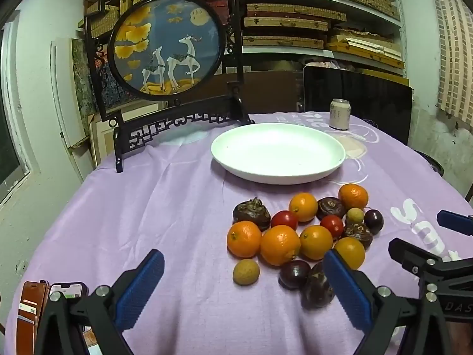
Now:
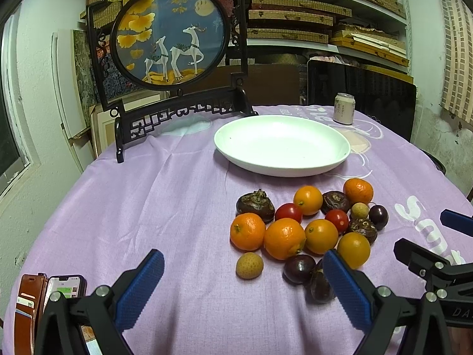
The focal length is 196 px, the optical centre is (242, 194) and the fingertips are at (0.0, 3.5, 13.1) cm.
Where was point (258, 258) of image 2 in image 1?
[255, 265]
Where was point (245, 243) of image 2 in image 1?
[241, 250]
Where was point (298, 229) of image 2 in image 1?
[293, 236]
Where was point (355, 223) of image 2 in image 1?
[350, 228]
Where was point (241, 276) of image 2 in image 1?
[238, 282]
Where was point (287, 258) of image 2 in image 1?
[282, 264]
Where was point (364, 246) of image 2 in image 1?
[359, 250]
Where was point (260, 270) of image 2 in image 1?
[257, 276]
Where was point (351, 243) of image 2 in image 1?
[346, 248]
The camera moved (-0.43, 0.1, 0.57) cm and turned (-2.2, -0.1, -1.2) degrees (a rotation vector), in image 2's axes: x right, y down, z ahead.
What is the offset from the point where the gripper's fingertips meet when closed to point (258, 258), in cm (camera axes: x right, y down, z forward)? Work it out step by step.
In image 1: (255, 265)
Lens distortion: small
Without the rotation = (255, 265) rotated by (2.2, 0.1, 1.2) degrees = (254, 257)
Shift in x = 254 - 258 = -4 px, too small to triangulate
Estimated depth: about 17.4 cm
Right of the camera: about 1.5 cm
Down from the camera: about 6.0 cm
From the fingertips = (right, down, depth) - fingertips = (1.5, 6.0, 17.4) - (0.0, 3.5, 13.1) = (1.5, 2.5, 4.3) cm
Between the fingers? no
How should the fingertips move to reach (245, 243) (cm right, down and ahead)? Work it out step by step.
In image 1: (241, 250)
Lens distortion: small
Without the rotation = (241, 250) rotated by (2.2, 0.1, 1.2) degrees = (240, 242)
Shift in x = 240 - 245 = -5 px, too small to triangulate
Estimated depth: about 18.9 cm
Right of the camera: about 0.3 cm
Down from the camera: about 4.9 cm
From the fingertips = (right, down, depth) - fingertips = (0.3, 4.9, 18.9) - (0.0, 3.5, 13.1) = (0.3, 1.4, 5.8) cm
Between the fingers? no
